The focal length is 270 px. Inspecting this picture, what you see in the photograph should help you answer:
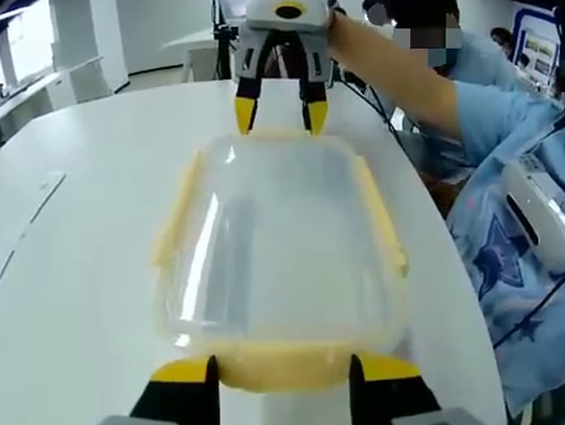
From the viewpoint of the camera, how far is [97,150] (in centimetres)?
40.9

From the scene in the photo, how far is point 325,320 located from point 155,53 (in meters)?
5.000

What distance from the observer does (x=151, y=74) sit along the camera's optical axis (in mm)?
3922

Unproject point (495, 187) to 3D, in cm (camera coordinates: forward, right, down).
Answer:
(30.2, 30.9, -4.2)

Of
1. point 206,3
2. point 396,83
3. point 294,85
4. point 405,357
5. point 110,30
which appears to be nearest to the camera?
point 405,357

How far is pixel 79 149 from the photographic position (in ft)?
1.381

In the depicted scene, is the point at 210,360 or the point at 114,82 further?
the point at 114,82

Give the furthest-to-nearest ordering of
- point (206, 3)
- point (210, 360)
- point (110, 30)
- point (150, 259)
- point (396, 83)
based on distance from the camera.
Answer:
point (206, 3), point (110, 30), point (396, 83), point (150, 259), point (210, 360)

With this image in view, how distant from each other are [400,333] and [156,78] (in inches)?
184.87

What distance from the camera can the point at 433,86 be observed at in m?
0.337

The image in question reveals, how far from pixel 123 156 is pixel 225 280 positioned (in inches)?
12.16

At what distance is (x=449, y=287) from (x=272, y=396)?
0.189 m

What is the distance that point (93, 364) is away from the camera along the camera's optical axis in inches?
6.07

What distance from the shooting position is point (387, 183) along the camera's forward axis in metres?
0.334

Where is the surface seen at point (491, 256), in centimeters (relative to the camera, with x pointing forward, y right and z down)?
(26.6, 26.8, 5.1)

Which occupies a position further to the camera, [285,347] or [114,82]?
[114,82]

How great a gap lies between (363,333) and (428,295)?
80 millimetres

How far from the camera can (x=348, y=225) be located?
0.877 feet

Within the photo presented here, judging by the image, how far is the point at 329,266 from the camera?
0.760 ft

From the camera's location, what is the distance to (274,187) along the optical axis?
0.961ft

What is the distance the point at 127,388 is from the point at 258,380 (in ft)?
0.431

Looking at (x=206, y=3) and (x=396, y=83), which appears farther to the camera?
(x=206, y=3)

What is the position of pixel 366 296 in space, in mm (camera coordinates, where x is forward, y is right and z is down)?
(209, 70, 69)
